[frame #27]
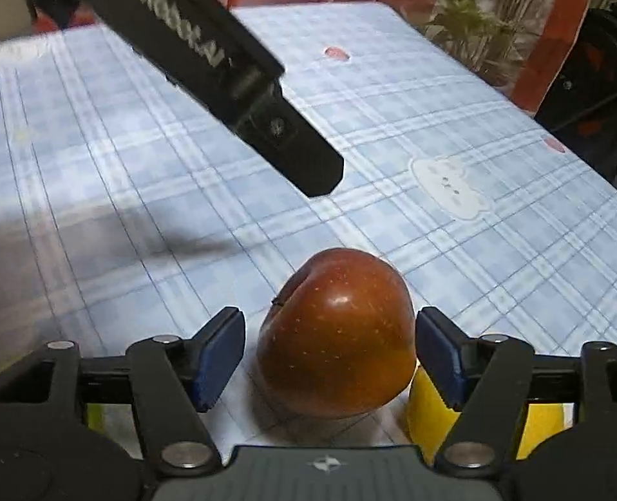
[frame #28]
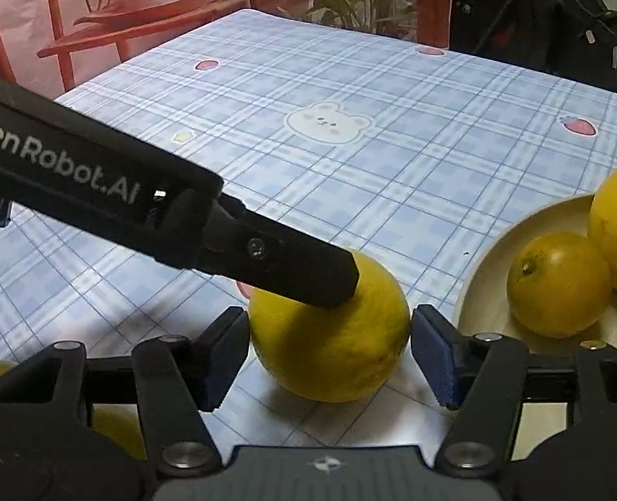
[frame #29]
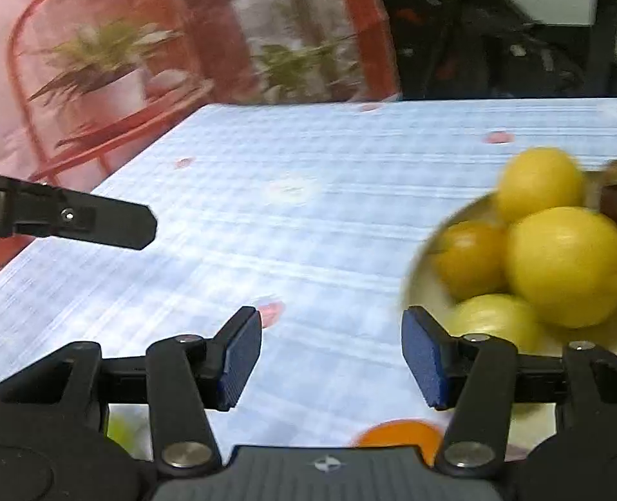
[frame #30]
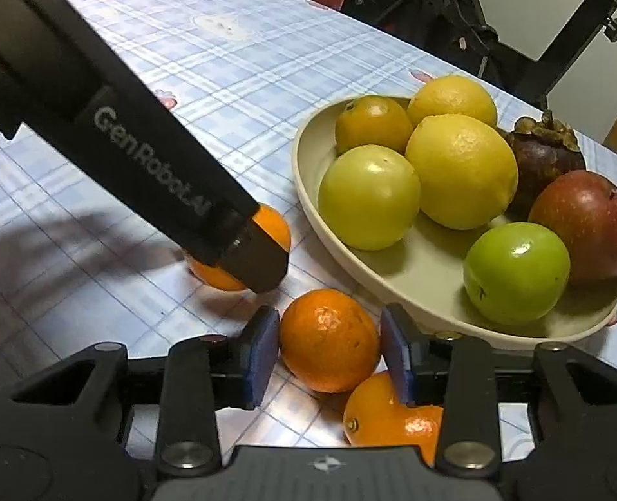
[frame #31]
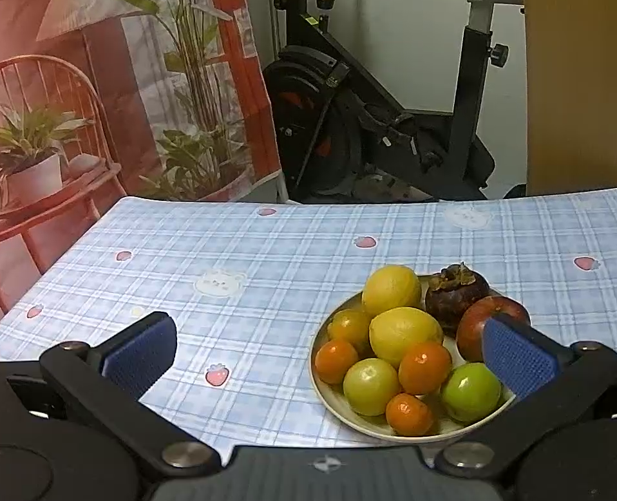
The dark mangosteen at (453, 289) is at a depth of 40.9 cm.
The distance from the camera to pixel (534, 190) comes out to 72.3 cm.
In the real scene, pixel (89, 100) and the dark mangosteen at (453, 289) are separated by 96.2 cm, point to point.
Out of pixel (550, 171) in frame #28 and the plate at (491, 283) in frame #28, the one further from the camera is pixel (550, 171) in frame #28.
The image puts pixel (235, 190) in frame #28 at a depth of 28.7 cm.
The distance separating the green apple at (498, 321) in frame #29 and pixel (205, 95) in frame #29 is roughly 96.4 cm.
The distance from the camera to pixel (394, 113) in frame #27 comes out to 36.1 cm.
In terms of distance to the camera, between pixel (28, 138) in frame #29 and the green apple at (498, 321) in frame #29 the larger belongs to pixel (28, 138) in frame #29.
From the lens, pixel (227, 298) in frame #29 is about 33.1 cm away.
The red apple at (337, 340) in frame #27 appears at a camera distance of 13.9 cm.
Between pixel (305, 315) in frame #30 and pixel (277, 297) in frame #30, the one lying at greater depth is pixel (277, 297) in frame #30.
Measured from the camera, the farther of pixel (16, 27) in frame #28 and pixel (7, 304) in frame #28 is pixel (16, 27) in frame #28.
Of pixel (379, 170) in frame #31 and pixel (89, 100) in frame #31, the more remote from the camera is pixel (379, 170) in frame #31.
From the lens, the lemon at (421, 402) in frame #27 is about 16.0 cm away.
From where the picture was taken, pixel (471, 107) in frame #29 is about 45.2 cm away.
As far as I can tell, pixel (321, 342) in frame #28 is 13.1 cm from the camera.
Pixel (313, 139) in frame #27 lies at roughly 14.4 cm from the camera.
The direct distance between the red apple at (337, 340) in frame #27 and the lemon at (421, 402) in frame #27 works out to 4.6 cm.
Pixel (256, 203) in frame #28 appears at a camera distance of 27.6 cm.
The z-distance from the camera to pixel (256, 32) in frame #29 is 101.4 cm.
